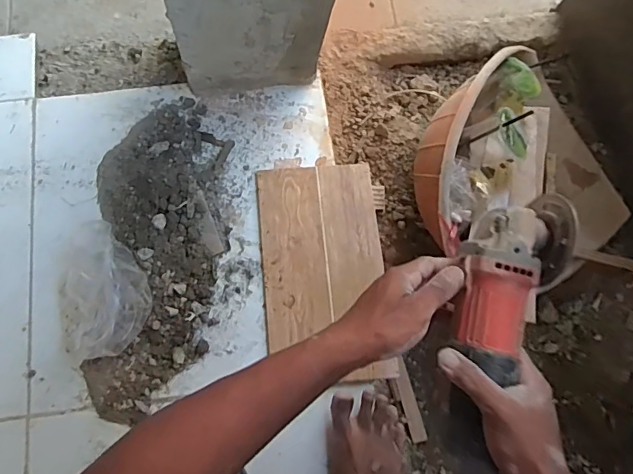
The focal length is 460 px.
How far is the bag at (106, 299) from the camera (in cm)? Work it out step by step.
Edges: (98, 220), (111, 356)
Actual size ~ 19.7 cm
Size in pixels = sqrt((111 - 98)**2 + (356 - 220)**2) = 137 px
Depth = focal length * actual size / size in pixels = 460 * 19.7 / 137 = 66.1 cm
